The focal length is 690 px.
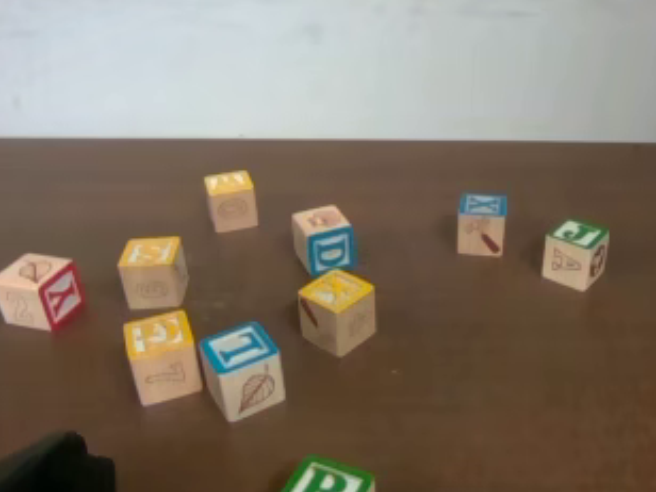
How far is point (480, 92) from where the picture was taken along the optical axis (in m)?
0.589

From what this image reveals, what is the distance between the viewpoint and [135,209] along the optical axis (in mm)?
535

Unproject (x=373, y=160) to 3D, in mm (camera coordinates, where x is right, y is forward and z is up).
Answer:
(41, 586, 72)

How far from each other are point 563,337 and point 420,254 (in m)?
0.117

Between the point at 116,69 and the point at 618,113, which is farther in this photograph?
the point at 116,69

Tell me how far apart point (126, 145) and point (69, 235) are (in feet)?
0.501

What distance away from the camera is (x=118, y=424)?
0.349m

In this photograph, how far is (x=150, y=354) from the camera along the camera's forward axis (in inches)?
13.63

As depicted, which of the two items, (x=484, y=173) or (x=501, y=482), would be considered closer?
(x=501, y=482)

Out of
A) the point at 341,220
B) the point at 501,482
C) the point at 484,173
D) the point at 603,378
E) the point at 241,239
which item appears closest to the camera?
the point at 501,482

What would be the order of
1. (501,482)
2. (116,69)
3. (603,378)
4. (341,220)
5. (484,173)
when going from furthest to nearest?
(116,69) > (484,173) > (341,220) > (603,378) > (501,482)

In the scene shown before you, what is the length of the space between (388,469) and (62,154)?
0.448 metres

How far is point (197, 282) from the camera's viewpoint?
448mm

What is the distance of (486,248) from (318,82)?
0.791 ft

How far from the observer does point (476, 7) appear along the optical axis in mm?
550

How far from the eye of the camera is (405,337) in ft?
1.266

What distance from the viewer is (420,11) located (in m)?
0.559

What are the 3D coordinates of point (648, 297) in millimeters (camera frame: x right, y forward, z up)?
(195, 398, -32)

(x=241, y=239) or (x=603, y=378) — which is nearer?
(x=603, y=378)

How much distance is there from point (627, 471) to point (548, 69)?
37.8cm

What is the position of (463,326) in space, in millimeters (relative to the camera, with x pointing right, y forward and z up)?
(78, 389, -46)

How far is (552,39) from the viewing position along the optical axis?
0.555 m

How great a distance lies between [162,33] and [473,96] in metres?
0.268
